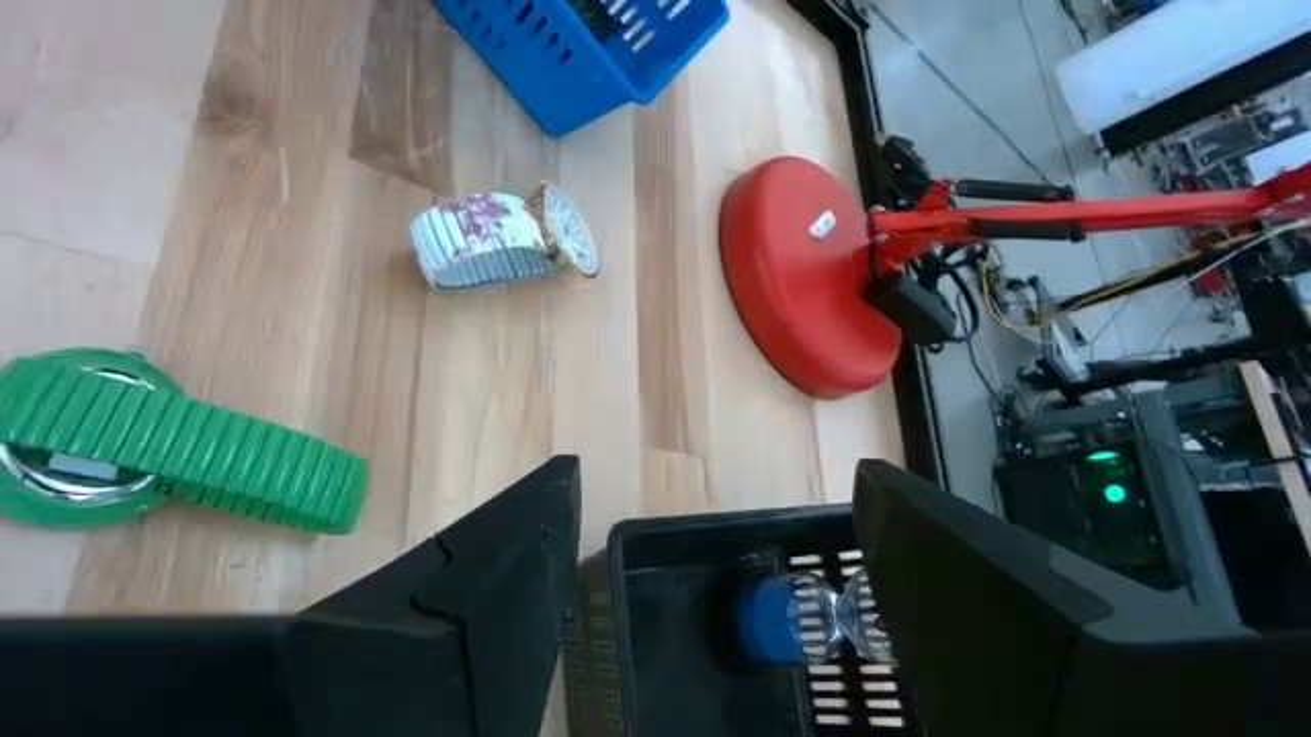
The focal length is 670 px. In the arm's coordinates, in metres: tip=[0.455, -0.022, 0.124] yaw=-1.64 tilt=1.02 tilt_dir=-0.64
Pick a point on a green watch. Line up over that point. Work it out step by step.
Green watch: pixel (175, 461)
Where the gripper would land: (394, 574)
Error right in the image ≈ -0.065 m
Error up in the image ≈ 0.015 m
Image right, in the arm's axes = (cos(yaw), sin(yaw)) = (cos(-1.64), sin(-1.64)) = (-0.069, -0.998)
Image up, in the arm's axes = (-sin(yaw), cos(yaw)) = (0.998, -0.069)
Move = error right * image right + error up * image up = -0.065 * (-0.069, -0.998) + 0.015 * (0.998, -0.069) = (0.019, 0.064) m
New position = tip + move = (0.455, -0.022) + (0.019, 0.064) = (0.474, 0.042) m
Distance to move = sqrt(0.019^2 + 0.064^2) = 0.067 m
Lined up before moving (within 0.02 m)? 0.067 >= 0.02, so no
